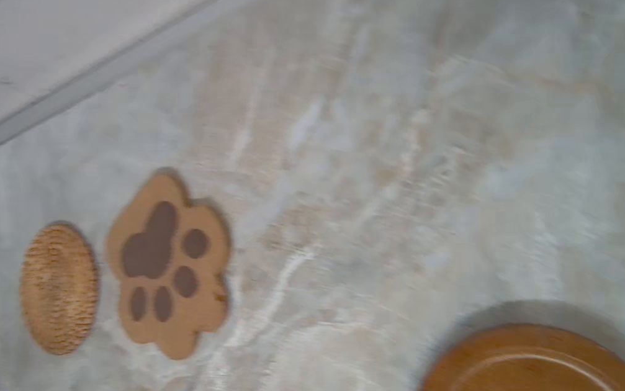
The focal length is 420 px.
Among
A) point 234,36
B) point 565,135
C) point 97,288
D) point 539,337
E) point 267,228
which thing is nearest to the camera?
point 539,337

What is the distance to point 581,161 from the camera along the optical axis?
0.670 feet

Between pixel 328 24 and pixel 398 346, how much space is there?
0.183 meters

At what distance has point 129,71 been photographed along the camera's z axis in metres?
0.354

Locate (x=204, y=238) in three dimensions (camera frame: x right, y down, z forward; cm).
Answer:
(-7.5, 2.9, 28.5)

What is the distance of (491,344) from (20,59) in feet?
1.407

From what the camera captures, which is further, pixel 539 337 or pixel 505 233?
pixel 505 233

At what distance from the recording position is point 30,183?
39.7cm

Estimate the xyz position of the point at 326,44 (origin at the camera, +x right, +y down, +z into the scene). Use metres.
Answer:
(0.007, -0.081, 0.274)

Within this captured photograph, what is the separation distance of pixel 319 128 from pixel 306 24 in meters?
0.064

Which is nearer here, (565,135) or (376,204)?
(565,135)

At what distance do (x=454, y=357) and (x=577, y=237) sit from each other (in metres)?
0.076

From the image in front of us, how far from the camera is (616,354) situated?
0.184 m

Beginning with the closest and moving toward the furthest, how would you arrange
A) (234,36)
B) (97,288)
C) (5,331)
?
(234,36), (97,288), (5,331)

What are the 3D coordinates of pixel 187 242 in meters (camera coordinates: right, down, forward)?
(-0.089, 0.033, 0.291)

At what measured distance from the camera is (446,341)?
0.213m

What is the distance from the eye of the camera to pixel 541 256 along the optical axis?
204mm

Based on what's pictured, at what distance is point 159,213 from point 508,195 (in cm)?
22.9

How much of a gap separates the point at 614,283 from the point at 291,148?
18.2 centimetres

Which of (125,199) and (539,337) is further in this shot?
(125,199)

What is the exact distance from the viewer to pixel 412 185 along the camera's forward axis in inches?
9.24

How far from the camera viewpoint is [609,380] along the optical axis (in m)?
0.174

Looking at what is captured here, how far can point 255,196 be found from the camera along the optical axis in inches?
11.01
